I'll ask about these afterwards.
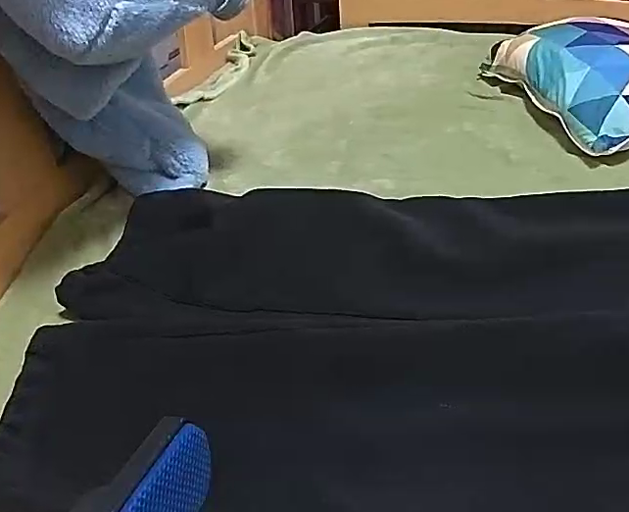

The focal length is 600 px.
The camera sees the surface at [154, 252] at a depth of 59.0 cm.
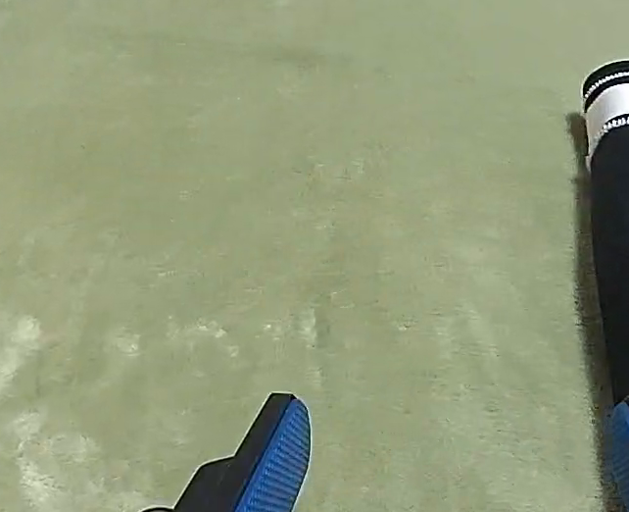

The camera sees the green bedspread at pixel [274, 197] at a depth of 24.4 cm.
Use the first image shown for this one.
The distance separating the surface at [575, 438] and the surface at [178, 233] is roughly 42.5 cm.
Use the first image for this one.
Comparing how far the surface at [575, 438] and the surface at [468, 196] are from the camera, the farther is the surface at [468, 196].
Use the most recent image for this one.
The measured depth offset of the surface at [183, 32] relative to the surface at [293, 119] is 5.8 cm.
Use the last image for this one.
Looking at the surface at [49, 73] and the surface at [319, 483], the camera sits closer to the surface at [319, 483].
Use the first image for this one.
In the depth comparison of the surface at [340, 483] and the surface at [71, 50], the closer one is the surface at [340, 483].
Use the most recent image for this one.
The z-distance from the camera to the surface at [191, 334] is 19.8 cm.
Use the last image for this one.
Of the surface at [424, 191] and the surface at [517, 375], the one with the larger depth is the surface at [424, 191].
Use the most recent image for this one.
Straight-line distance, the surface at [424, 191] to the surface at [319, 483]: 13.2 cm.
